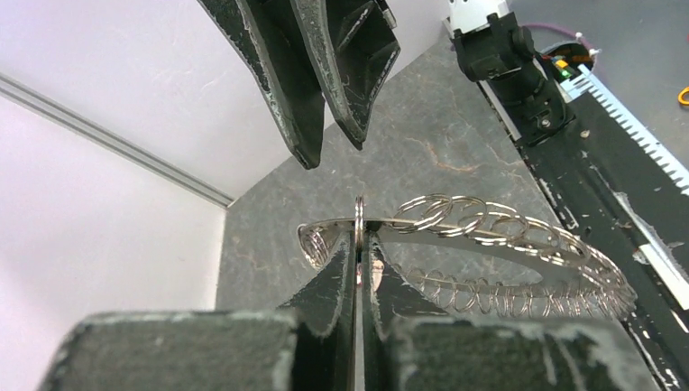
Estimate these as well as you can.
Could you check which is nearer to the camera, the spot at pixel (381, 165) or the spot at pixel (229, 174)?
Options: the spot at pixel (229, 174) | the spot at pixel (381, 165)
Answer:
the spot at pixel (381, 165)
Could you check which is nearer to the camera, the spot at pixel (587, 25) or the spot at pixel (131, 109)?
Options: the spot at pixel (131, 109) | the spot at pixel (587, 25)
Answer:
the spot at pixel (587, 25)
Could you check which is nearer to the camera, the spot at pixel (631, 139) or the spot at pixel (231, 173)?
Options: the spot at pixel (231, 173) | the spot at pixel (631, 139)
Answer:
the spot at pixel (631, 139)
what is distance of the spot at pixel (169, 166) to the camera
Options: 193 mm | 580 mm | 1004 mm | 335 mm
Answer:
1004 mm
